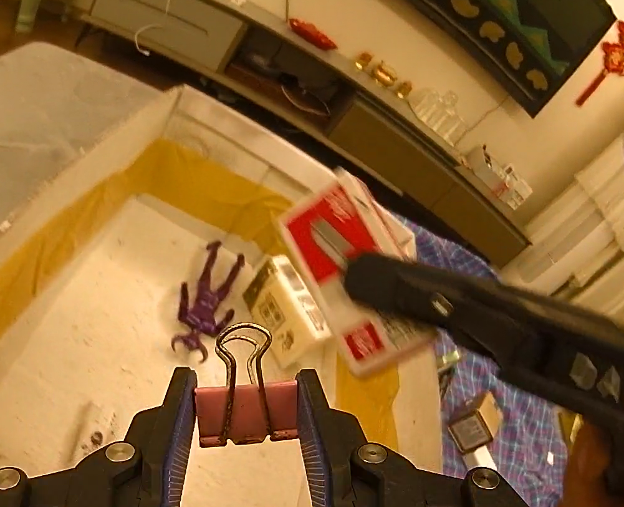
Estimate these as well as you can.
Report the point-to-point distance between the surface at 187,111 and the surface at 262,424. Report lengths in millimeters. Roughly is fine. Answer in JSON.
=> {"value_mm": 236}
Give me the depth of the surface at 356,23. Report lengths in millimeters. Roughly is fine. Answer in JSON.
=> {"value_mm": 1503}
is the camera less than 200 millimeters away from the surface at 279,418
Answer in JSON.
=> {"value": true}
